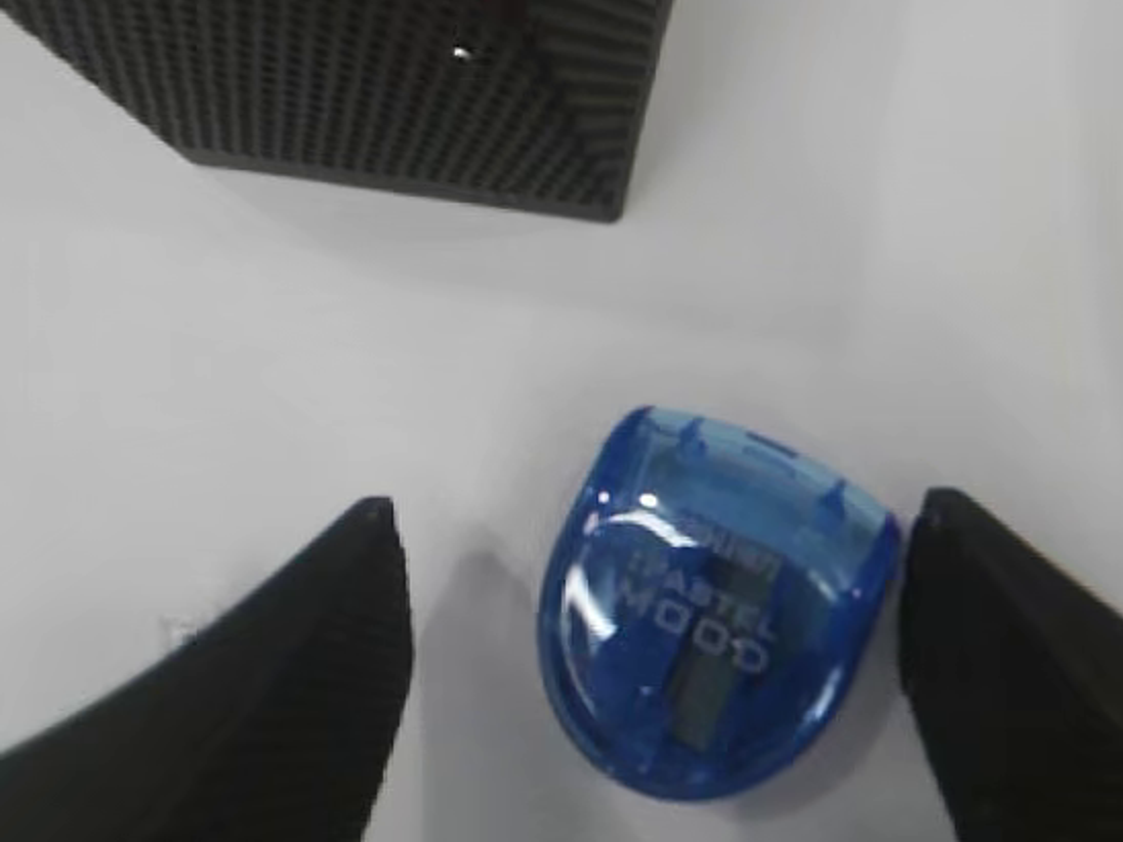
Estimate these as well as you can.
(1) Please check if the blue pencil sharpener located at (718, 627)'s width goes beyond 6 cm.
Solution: no
